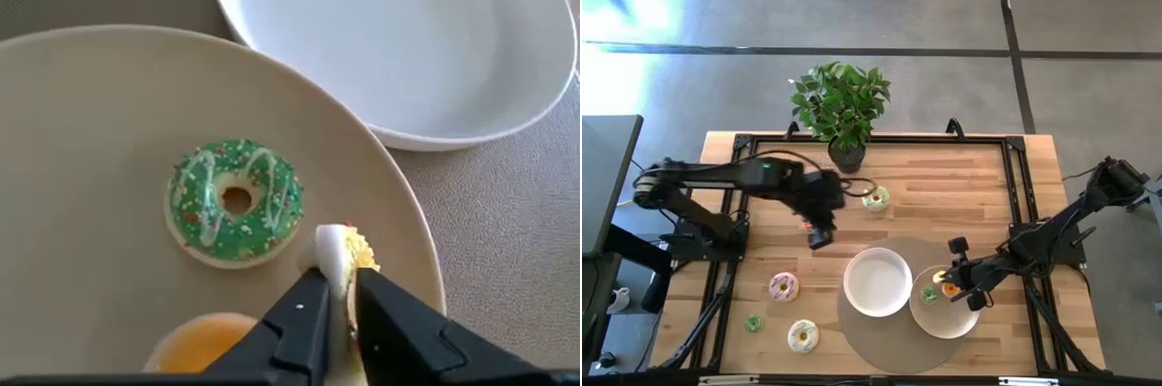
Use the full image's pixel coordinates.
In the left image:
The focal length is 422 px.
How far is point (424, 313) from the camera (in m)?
0.08
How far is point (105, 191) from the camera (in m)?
0.16
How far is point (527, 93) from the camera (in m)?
0.21
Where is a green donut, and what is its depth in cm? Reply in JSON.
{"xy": [234, 201], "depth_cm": 15.8}
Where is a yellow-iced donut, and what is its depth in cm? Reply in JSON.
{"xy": [344, 257], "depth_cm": 10.3}
